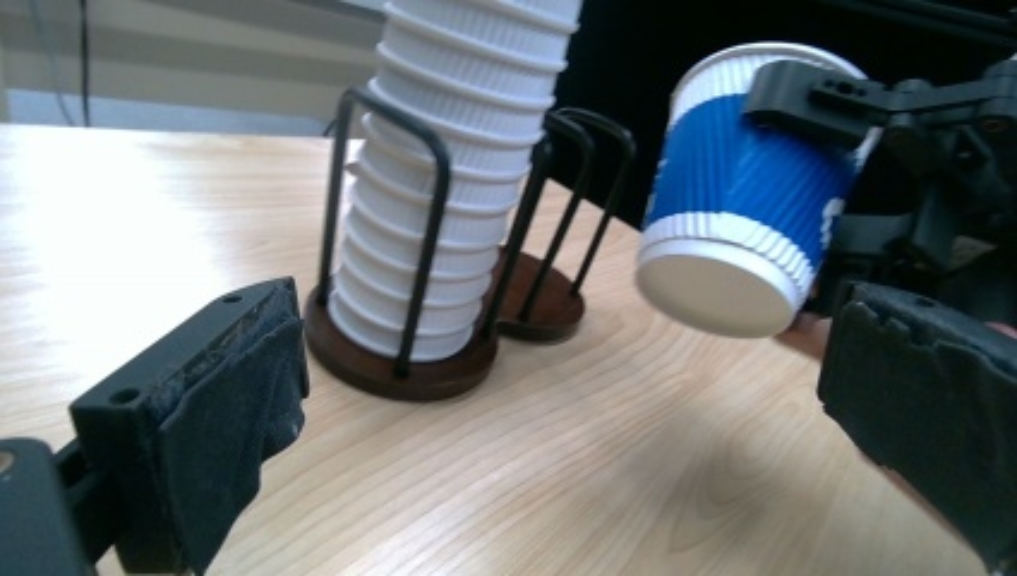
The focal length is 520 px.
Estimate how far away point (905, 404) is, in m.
0.073
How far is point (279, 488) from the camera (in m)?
0.192
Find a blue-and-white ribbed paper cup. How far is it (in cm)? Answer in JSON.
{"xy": [754, 186], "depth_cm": 16.7}
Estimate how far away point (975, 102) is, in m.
0.150
